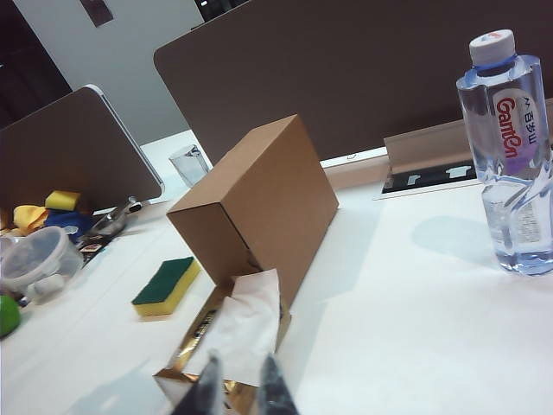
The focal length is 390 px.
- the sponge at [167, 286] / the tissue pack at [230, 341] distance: 25.3 cm
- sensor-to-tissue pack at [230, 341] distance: 40.9 cm
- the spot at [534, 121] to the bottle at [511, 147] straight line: 2.6 cm
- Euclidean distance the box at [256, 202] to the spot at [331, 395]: 22.2 cm
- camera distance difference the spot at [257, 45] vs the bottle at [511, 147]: 37.2 cm
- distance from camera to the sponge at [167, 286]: 62.6 cm
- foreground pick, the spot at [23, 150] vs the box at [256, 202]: the box at [256, 202]
